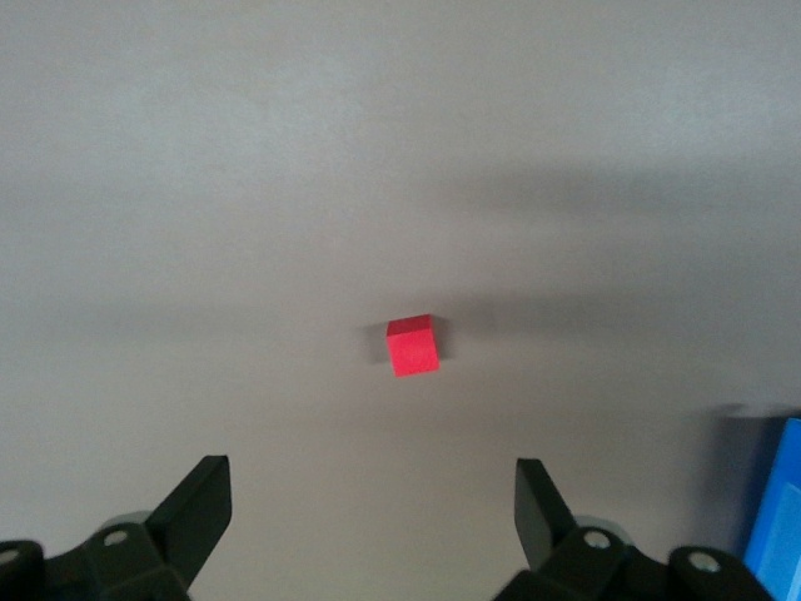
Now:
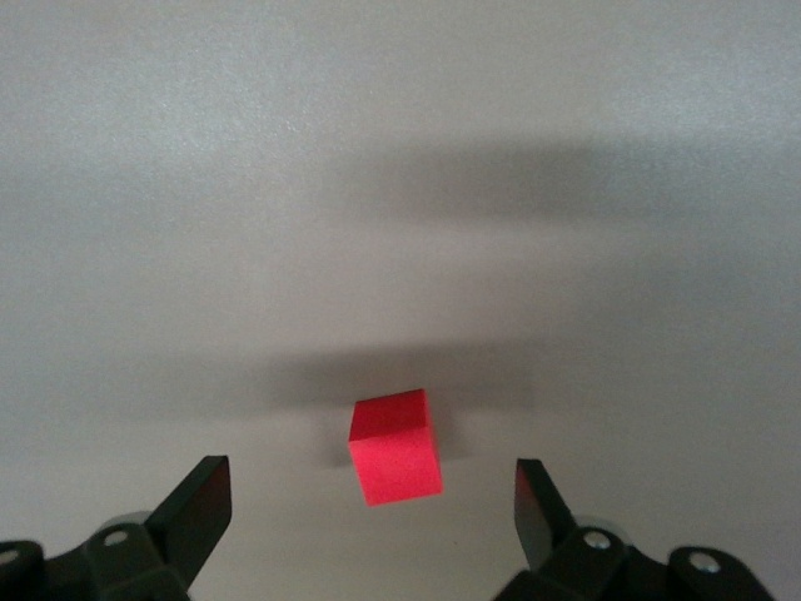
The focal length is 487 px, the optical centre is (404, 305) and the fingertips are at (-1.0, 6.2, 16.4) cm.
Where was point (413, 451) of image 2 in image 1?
[426, 344]
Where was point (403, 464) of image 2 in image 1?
[420, 351]
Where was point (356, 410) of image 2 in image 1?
[393, 323]
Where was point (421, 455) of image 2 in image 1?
[430, 347]
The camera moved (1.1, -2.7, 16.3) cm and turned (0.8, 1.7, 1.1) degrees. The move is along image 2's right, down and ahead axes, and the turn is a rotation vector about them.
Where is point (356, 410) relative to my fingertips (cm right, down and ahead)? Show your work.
Match in image 1: (393, 323)
Lens distortion: small
Corrected for the turn = (393, 323) rotated by (-0.8, -1.7, -1.1) degrees = (379, 330)
Parallax in y = 330 - 410 = -80 px
Pixels from centre = 330 - 305 = 25 px
Depth = (focal length * move down - pixels from centre * move ahead) / parallax = (487 * (-2.7) - 25 * 16.3) / (-80) = (-1314.9 - 407.5) / (-80) = -1722.4 / (-80) = 21.5 cm
Right of the camera = (x - centre x) * depth / focal length = (356 - 404) * 21.5 / 487 = -2.1 cm
Down from the camera = (y - centre y) * depth / focal length = (410 - 305) * 21.5 / 487 = 4.6 cm
From the fingertips = (right, down, depth) - fingertips = (-2.1, 4.6, 21.5) - (-1.0, 6.2, 16.4) = (-1.1, -1.6, 5.1) cm
Between the fingers? no
